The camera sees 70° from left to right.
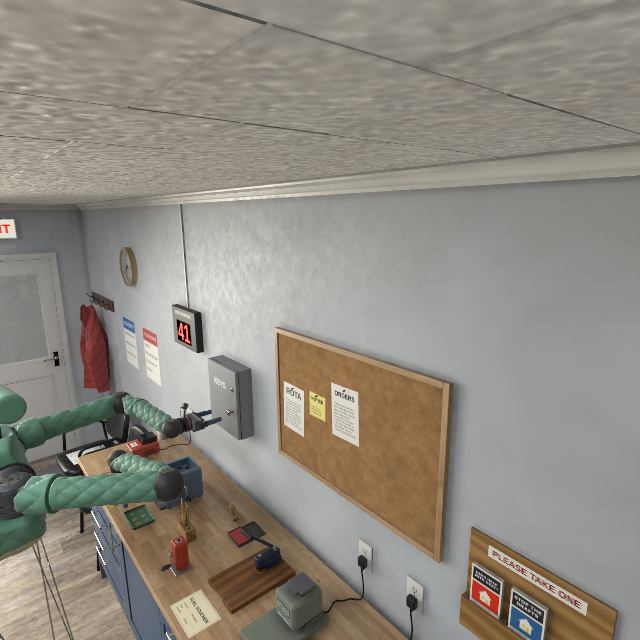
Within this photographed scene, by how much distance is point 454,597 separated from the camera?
1.429m

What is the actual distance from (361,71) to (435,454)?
1.201m

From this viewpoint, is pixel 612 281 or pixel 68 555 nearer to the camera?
pixel 612 281

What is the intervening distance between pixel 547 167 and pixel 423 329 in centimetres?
55.0

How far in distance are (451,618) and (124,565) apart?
1.777 metres

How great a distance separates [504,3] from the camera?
0.923ft

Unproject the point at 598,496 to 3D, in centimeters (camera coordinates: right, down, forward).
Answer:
(63.8, 40.5, 104.2)

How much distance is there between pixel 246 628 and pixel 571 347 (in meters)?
1.455

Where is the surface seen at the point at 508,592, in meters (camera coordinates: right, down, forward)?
(0.523, 0.756, 1.261)

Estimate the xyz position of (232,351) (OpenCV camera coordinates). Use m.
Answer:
(-0.456, 0.164, 2.367)

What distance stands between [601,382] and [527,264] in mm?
310

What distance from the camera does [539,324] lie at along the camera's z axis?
108.9 cm

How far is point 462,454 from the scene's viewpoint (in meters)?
1.322

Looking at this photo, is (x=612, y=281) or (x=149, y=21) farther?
(x=612, y=281)

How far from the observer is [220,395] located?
92.49 inches

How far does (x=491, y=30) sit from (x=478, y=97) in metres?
0.202

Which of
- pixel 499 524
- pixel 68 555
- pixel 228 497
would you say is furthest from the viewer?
pixel 68 555

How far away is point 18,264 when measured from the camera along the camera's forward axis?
4189 mm

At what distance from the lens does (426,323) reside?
53.25 inches

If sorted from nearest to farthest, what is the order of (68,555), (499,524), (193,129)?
(193,129) < (499,524) < (68,555)

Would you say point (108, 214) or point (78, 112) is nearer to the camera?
point (78, 112)

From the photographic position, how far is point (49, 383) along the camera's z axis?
4.524 meters

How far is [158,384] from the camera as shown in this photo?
338.7 centimetres
